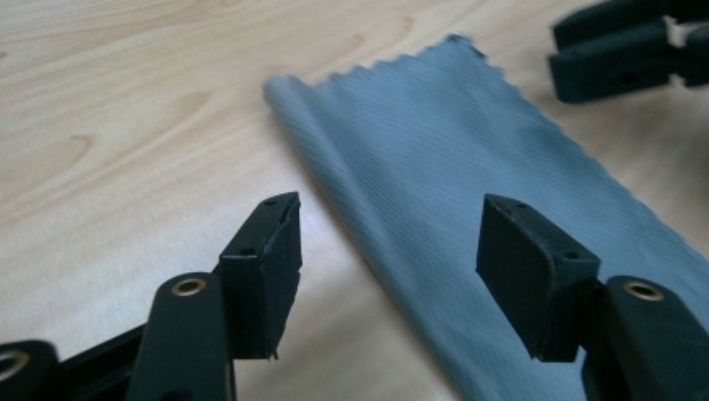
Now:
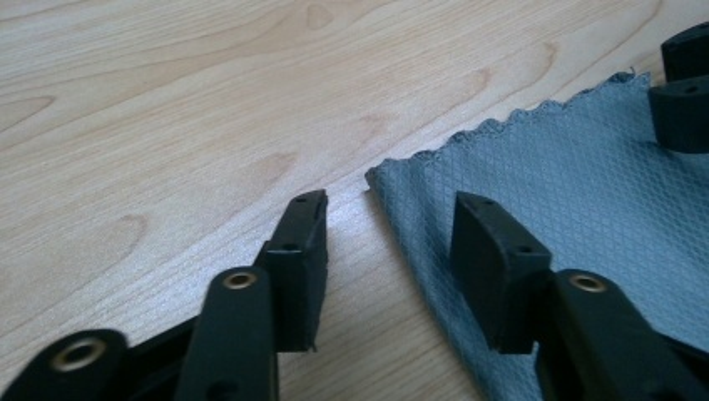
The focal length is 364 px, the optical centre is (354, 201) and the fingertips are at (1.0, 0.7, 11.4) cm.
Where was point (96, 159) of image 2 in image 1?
[47, 97]
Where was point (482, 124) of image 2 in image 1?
[352, 69]
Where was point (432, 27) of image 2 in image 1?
[320, 5]
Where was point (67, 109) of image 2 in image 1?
[17, 61]
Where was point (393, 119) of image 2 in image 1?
[287, 68]
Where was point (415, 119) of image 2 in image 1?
[304, 68]
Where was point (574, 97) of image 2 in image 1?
[422, 52]
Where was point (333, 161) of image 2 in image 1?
[240, 96]
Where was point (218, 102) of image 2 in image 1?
[149, 57]
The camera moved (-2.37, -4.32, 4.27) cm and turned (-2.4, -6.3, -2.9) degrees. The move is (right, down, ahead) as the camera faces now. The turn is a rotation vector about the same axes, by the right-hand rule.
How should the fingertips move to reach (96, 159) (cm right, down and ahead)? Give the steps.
In image 1: (47, 97)
Lens distortion: small
Corrected for the turn = (47, 97) rotated by (2.4, 6.3, 2.9) degrees = (112, 76)
Parallax in y = 76 - 159 = -83 px
Pixels from centre = 76 - 201 = -125 px
Depth = (focal length * move down - pixels from centre * move ahead) / parallax = (364 * (-4.32) - (-125) * 4.27) / (-83) = (-1572.48 - (-533.75)) / (-83) = -1038.73 / (-83) = 12.5 cm
Right of the camera = (x - centre x) * depth / focal length = (96 - 354) * 12.5 / 364 = -8.9 cm
Down from the camera = (y - centre y) * depth / focal length = (159 - 201) * 12.5 / 364 = -1.4 cm
From the fingertips = (right, down, depth) - fingertips = (-8.9, -1.4, 12.5) - (1.0, 0.7, 11.4) = (-9.9, -2.1, 1.1) cm
Between the fingers? no
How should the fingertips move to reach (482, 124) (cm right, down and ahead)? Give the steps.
In image 1: (352, 69)
Lens distortion: small
Corrected for the turn = (352, 69) rotated by (2.4, 6.3, 2.9) degrees = (400, 52)
Parallax in x = 400 - 482 = -82 px
Pixels from centre = 400 - 354 = 46 px
Depth = (focal length * move right - pixels from centre * move ahead) / parallax = (364 * (-2.37) - 46 * 4.27) / (-82) = (-862.68 - 196.42) / (-82) = -1059.1 / (-82) = 12.9 cm
Right of the camera = (x - centre x) * depth / focal length = (482 - 354) * 12.9 / 364 = 4.5 cm
Down from the camera = (y - centre y) * depth / focal length = (124 - 201) * 12.9 / 364 = -2.7 cm
From the fingertips = (right, down, depth) - fingertips = (4.5, -2.7, 12.9) - (1.0, 0.7, 11.4) = (3.5, -3.4, 1.5) cm
Between the fingers? no
